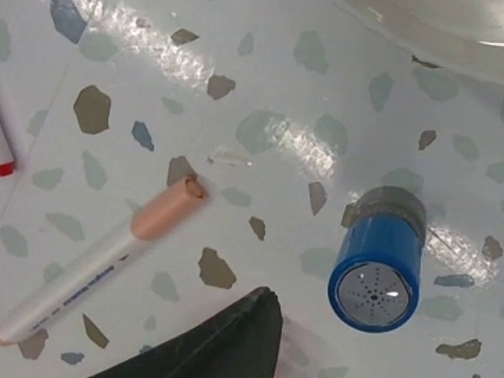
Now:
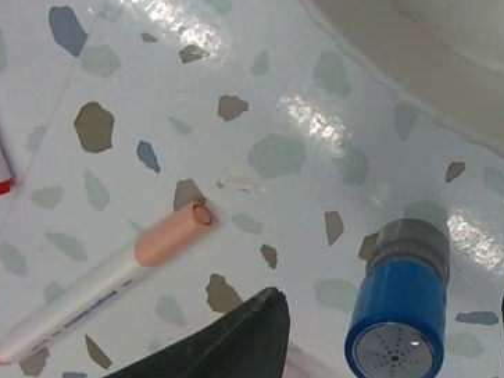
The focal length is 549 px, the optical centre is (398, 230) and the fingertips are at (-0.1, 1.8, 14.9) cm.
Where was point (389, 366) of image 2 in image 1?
[369, 305]
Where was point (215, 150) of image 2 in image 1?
[206, 128]
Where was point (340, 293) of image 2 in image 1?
[325, 261]
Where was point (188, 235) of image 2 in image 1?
[181, 208]
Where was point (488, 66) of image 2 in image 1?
[450, 31]
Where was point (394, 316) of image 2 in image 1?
[373, 256]
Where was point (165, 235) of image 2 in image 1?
[160, 209]
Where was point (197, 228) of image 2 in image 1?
[190, 201]
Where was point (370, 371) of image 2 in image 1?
[351, 312]
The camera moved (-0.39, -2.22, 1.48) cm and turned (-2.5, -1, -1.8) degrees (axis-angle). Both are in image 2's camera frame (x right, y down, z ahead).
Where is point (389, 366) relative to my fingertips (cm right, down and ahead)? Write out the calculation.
In image 1: (369, 305)
Lens distortion: small
Corrected for the turn = (369, 305) rotated by (2.5, 1, 1.8) degrees = (377, 280)
Parallax in y = 280 - 366 = -86 px
Pixels from centre = 280 - 230 = 50 px
Depth = (focal length * move down - pixels from centre * move ahead) / parallax = (549 * (-2.22) - 50 * 1.48) / (-86) = (-1218.78 - 74) / (-86) = -1292.78 / (-86) = 15.0 cm
Right of the camera = (x - centre x) * depth / focal length = (389 - 398) * 15.0 / 549 = -0.2 cm
Down from the camera = (y - centre y) * depth / focal length = (366 - 230) * 15.0 / 549 = 3.7 cm
Offset = (right, down, depth) - fingertips = (-0.2, 3.7, 15.0) - (-0.1, 1.8, 14.9) = (-0.1, 1.9, 0.1) cm
Between the fingers? maybe
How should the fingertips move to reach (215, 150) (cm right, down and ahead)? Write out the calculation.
In image 1: (206, 128)
Lens distortion: small
Corrected for the turn = (206, 128) rotated by (2.5, 1, 1.8) degrees = (219, 98)
Parallax in y = 98 - 150 = -52 px
Pixels from centre = 98 - 230 = -132 px
Depth = (focal length * move down - pixels from centre * move ahead) / parallax = (549 * (-2.22) - (-132) * 1.48) / (-52) = (-1218.78 - (-195.36)) / (-52) = -1023.42 / (-52) = 19.7 cm
Right of the camera = (x - centre x) * depth / focal length = (215 - 398) * 19.7 / 549 = -6.6 cm
Down from the camera = (y - centre y) * depth / focal length = (150 - 230) * 19.7 / 549 = -2.9 cm
Offset = (right, down, depth) - fingertips = (-6.6, -2.9, 19.7) - (-0.1, 1.8, 14.9) = (-6.5, -4.7, 4.8) cm
Between the fingers? no
